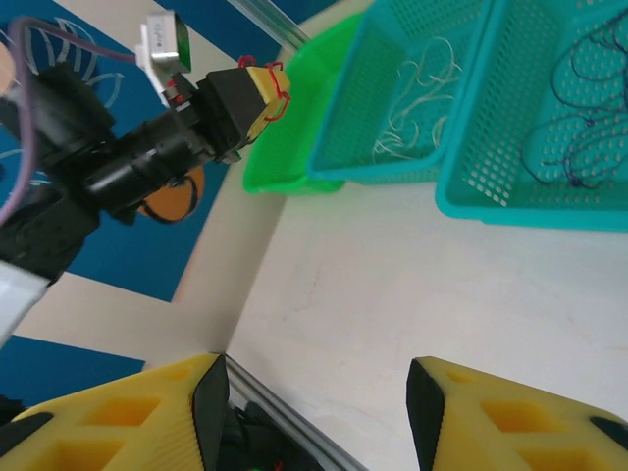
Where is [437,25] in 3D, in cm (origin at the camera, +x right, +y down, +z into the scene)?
(21.1, -35.5, 64.4)

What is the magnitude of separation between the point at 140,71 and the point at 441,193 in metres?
0.604

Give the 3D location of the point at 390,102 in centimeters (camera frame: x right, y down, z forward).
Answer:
(14.0, -23.9, 69.0)

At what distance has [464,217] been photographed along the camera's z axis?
0.370 m

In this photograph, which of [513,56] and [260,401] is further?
[260,401]

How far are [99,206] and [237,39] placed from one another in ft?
2.018

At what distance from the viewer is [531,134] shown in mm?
454

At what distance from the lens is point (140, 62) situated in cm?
33.1

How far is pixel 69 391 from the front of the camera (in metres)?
0.680

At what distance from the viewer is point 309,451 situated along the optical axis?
533mm

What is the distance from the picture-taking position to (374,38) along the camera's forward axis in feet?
2.230

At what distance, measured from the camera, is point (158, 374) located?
0.079m

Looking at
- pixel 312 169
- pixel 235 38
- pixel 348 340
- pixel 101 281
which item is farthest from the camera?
pixel 235 38

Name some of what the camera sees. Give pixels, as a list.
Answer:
- white cable [417, 98]

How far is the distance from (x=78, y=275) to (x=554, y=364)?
28.15 inches

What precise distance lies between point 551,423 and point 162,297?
2.577 ft

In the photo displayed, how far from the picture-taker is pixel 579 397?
1.094ft

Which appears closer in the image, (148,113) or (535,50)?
(535,50)
